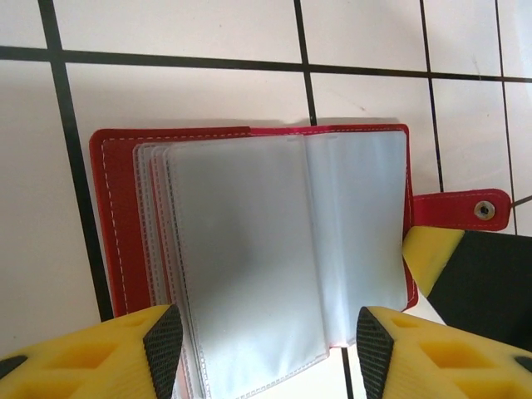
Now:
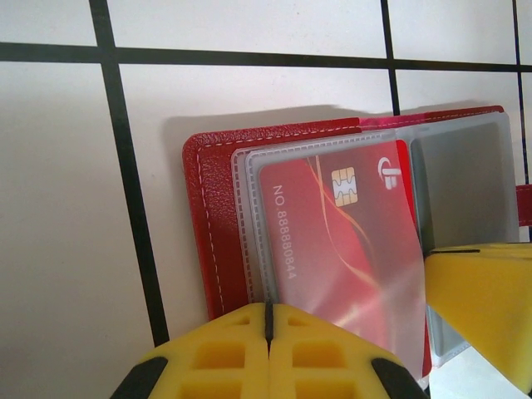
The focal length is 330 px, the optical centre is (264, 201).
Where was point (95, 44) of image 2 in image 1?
[45, 46]
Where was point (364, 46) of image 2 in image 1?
[279, 49]
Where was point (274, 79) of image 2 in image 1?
[198, 77]
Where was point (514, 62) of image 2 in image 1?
[425, 69]
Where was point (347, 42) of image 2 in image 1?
[264, 49]
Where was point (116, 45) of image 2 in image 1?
[63, 47]
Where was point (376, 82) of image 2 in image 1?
[291, 84]
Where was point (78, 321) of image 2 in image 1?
[28, 259]
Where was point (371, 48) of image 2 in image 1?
[285, 52]
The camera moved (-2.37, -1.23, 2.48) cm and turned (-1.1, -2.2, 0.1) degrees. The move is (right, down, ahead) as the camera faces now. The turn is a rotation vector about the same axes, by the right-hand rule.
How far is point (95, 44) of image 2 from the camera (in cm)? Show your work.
In image 1: (45, 46)
Lens distortion: small
With the camera's turn undone = (45, 46) rotated by (1.1, 2.2, -0.1) degrees = (61, 42)
Parallax in x = 61 − 95 = -34 px
Pixels from centre = 61 − 264 = -203 px
Depth = (focal length × move right − pixels from centre × move ahead) ÷ parallax = (330 × (-2.37) − (-203) × 2.48) ÷ (-34) = (-782.1 − (-503.44)) ÷ (-34) = -278.66 ÷ (-34) = 8.2 cm
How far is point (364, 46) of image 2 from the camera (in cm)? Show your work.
In image 1: (279, 49)
Lens distortion: small
With the camera's turn undone = (279, 49) rotated by (1.1, 2.2, -0.1) degrees = (292, 41)
Parallax in x = 292 − 364 = -72 px
Pixels from centre = 292 − 264 = 28 px
Depth = (focal length × move right − pixels from centre × move ahead) ÷ parallax = (330 × (-2.37) − 28 × 2.48) ÷ (-72) = (-782.1 − 69.44) ÷ (-72) = -851.54 ÷ (-72) = 11.8 cm
